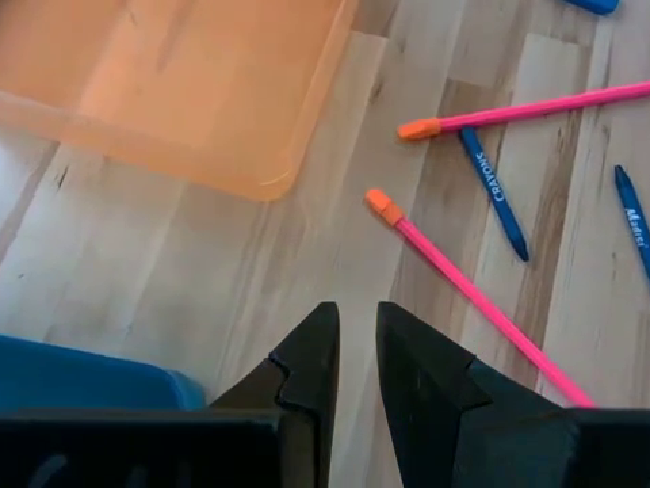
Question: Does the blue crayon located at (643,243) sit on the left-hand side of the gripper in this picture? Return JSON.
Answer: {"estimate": false}

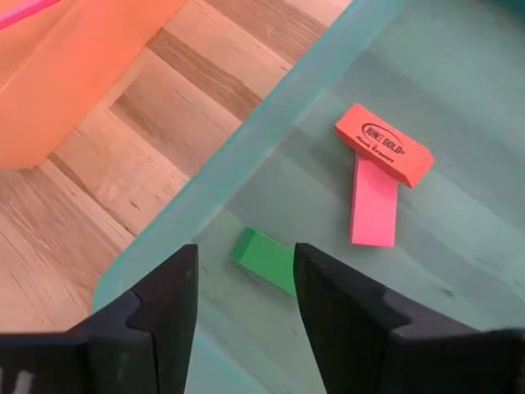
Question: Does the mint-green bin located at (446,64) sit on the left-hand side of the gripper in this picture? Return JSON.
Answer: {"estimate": false}

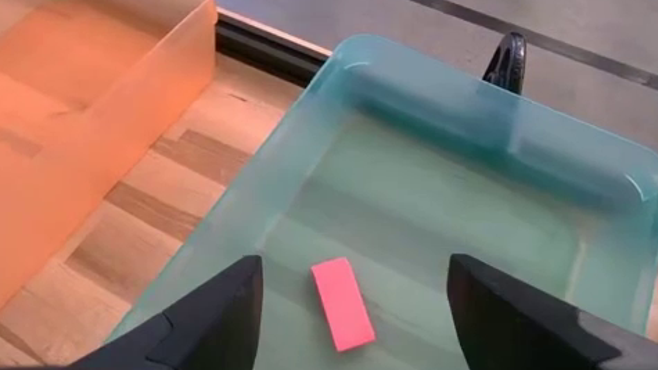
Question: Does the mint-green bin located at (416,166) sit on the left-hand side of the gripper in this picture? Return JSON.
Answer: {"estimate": false}

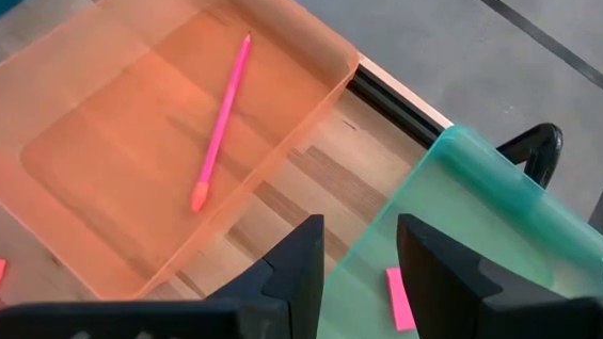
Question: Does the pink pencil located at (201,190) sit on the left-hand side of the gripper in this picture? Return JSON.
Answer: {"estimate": true}

